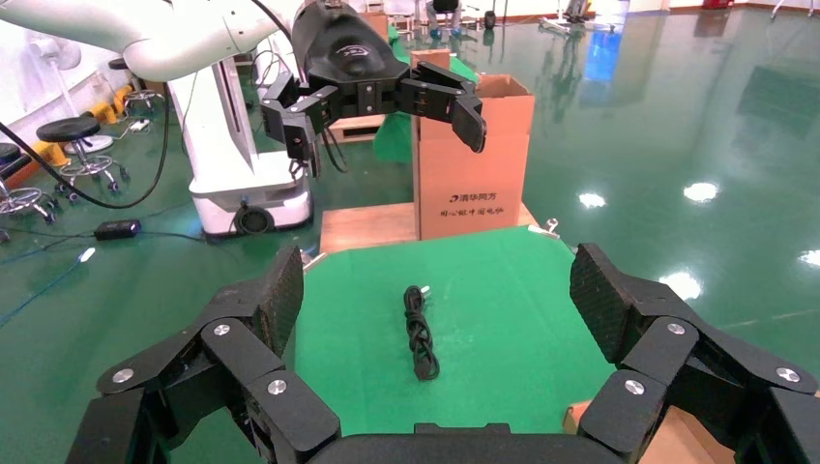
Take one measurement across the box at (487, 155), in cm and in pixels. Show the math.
Actual size ≈ 40.3 cm
Endpoints: (418, 159), (527, 154)
Size in the image = √((527 − 418)² + (159 − 154)²) = 109 px
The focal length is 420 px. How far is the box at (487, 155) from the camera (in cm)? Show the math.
Depth = focal length × actual size ÷ size in the image = 420 × 40.3 ÷ 109 = 155.3 cm
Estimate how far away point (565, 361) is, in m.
0.684
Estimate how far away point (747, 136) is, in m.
2.804
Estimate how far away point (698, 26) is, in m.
5.183
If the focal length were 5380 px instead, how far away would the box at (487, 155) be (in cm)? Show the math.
Depth = focal length × actual size ÷ size in the image = 5380 × 40.3 ÷ 109 = 1989.1 cm
